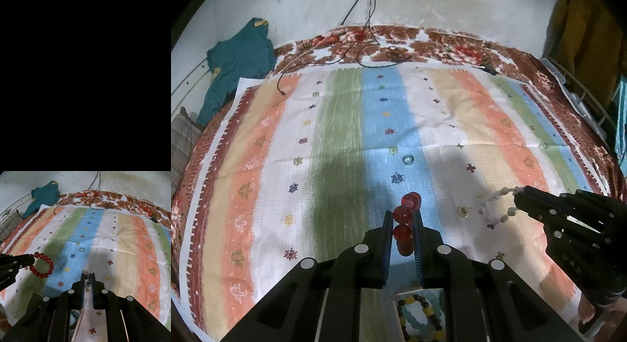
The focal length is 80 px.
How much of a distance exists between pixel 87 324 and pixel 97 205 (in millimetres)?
749

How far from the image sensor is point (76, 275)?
26.6 centimetres

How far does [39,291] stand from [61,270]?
0.384 feet

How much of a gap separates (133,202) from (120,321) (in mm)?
875

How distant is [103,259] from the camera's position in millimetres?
288

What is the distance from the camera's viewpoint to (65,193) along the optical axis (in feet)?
2.49

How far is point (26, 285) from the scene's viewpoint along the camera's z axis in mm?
240

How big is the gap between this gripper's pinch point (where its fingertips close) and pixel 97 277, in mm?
131

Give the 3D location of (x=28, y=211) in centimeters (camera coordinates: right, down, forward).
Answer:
(-62.2, -48.6, 61.1)

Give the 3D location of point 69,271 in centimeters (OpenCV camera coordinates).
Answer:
(-5.5, 5.2, 27.6)

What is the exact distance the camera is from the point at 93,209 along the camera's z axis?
1.762 ft

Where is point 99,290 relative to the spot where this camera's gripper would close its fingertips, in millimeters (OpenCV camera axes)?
(8, 0, -47)

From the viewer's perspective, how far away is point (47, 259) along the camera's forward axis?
0.17 meters

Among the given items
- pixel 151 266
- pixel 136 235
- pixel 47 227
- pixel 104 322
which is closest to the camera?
pixel 104 322

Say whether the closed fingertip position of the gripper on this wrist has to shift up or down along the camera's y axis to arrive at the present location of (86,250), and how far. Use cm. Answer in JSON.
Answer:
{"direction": "up", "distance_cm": 6.0}

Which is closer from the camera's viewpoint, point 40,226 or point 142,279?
point 142,279

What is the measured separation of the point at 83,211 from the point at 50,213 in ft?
0.97

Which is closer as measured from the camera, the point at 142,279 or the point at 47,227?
the point at 142,279

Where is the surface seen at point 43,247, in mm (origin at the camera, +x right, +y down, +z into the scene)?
(-199, -44, 349)

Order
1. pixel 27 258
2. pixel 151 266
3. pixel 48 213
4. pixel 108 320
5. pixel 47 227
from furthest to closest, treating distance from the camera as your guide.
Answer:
pixel 48 213, pixel 47 227, pixel 151 266, pixel 27 258, pixel 108 320

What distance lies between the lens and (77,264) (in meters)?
0.29

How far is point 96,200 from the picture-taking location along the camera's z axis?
625mm

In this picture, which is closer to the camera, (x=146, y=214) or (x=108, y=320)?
(x=108, y=320)

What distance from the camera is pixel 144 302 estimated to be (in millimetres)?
181

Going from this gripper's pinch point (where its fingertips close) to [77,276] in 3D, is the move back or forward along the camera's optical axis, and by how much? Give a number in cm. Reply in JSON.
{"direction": "forward", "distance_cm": 13.4}

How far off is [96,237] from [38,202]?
78.0 centimetres

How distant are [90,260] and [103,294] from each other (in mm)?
220
